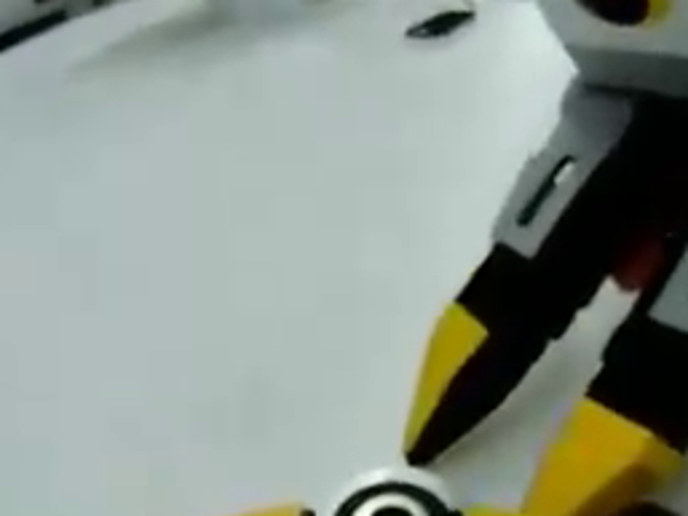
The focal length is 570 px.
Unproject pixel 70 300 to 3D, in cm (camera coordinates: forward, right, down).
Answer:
(25.3, -13.2, 2.1)

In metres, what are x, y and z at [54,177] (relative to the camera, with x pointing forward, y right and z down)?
(0.372, -0.210, -0.057)

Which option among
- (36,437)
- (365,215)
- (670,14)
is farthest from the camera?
(365,215)

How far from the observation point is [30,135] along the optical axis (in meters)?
0.462

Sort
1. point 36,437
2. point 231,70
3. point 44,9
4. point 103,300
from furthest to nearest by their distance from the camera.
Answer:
point 44,9 → point 231,70 → point 103,300 → point 36,437

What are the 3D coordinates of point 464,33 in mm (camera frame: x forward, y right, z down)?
(565, 127, -240)

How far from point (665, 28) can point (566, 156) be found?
0.058 metres

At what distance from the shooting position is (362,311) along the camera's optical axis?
228 millimetres

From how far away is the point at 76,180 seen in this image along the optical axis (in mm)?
365

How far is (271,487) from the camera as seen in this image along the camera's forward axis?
0.542 ft

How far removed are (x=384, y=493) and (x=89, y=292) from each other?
183 millimetres

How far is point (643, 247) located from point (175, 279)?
19.9 centimetres

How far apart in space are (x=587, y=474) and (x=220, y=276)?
0.607 ft

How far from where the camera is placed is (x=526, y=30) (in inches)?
22.19

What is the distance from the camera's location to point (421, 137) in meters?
0.355

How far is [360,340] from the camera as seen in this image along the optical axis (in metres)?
0.215

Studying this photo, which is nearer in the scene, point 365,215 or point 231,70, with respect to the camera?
point 365,215

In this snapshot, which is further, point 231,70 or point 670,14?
point 231,70

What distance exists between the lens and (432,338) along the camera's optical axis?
167 millimetres

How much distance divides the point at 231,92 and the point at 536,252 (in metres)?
0.379

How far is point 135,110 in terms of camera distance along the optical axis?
18.32 inches

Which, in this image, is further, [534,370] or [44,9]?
[44,9]

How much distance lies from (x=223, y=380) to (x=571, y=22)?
0.166 m
